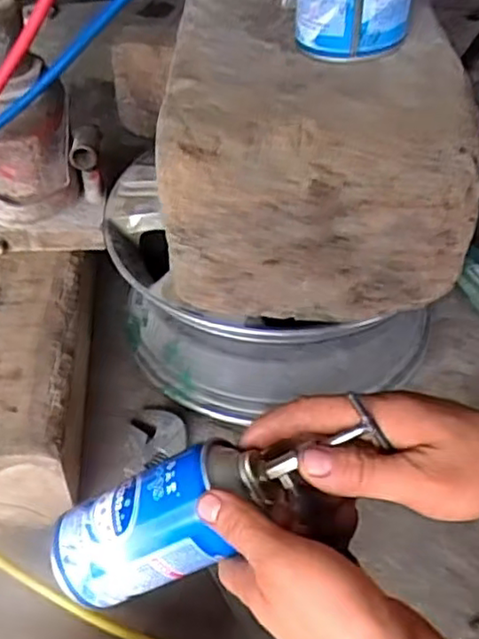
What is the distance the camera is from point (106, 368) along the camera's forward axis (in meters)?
0.918

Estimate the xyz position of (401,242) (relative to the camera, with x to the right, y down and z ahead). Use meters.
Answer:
(0.088, -0.042, 0.370)

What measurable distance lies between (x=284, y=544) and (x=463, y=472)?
96mm

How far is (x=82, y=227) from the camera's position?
0.867 meters

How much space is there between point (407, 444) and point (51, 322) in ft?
1.835

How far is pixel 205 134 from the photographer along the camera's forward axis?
0.350 m

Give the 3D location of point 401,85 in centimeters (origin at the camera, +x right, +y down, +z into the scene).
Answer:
(8.7, -12.7, 37.0)

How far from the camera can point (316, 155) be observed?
0.338 metres

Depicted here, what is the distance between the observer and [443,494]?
12.86 inches

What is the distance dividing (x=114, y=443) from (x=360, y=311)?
51.0cm

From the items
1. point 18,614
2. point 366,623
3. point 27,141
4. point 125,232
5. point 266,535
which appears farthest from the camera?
point 125,232

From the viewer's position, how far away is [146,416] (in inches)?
33.88

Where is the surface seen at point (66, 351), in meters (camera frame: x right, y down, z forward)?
(-0.213, 0.039, 0.781)

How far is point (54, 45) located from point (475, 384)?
130.8 centimetres

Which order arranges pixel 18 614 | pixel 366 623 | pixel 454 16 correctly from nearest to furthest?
pixel 366 623
pixel 18 614
pixel 454 16

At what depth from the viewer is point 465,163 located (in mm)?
344

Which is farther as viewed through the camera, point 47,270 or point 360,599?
point 47,270

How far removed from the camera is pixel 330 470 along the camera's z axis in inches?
13.36

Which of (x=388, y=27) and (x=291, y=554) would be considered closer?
(x=291, y=554)

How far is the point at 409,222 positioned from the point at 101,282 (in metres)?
0.743

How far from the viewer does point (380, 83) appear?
37.5 cm

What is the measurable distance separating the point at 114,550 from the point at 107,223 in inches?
21.78

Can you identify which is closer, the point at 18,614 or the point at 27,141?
the point at 18,614
